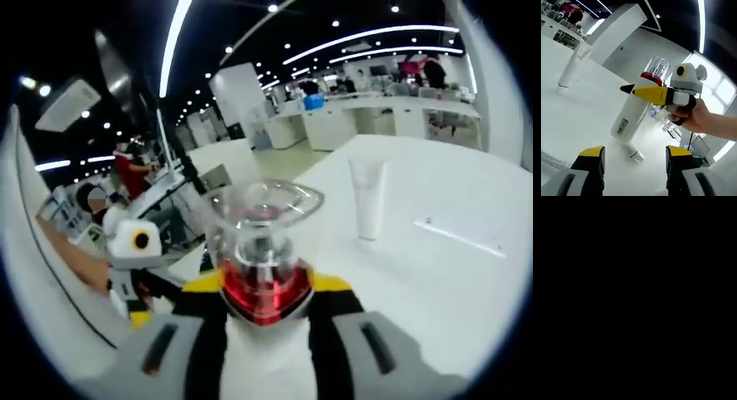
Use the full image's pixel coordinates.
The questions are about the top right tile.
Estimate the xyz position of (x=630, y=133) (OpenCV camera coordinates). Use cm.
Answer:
(-1.4, 5.4, 14.7)

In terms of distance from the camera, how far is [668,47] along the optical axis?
272.2 centimetres

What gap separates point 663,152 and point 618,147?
0.327 meters

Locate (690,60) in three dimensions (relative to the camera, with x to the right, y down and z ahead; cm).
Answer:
(145.5, -106.3, 243.3)

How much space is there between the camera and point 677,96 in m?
0.155

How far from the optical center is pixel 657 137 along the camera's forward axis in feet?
2.073

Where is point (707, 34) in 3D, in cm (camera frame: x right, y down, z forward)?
(160.1, -147.1, 154.5)

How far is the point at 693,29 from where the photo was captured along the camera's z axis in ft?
6.053

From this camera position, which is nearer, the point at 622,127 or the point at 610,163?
the point at 622,127

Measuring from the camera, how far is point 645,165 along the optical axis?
0.304 meters

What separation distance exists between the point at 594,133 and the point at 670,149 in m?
0.243

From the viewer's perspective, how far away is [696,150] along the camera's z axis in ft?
4.770

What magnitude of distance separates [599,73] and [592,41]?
2066mm

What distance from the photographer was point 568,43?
2.185m

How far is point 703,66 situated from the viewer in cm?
19.8

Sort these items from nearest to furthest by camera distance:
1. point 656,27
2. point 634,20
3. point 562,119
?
1. point 562,119
2. point 634,20
3. point 656,27

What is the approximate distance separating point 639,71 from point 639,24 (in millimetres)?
1507

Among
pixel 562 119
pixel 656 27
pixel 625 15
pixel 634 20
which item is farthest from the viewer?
pixel 656 27

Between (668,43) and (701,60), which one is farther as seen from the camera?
(668,43)

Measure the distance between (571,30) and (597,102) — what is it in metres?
3.081

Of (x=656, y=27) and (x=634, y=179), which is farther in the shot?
(x=656, y=27)

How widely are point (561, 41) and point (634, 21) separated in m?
2.292

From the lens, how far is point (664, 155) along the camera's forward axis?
0.477m
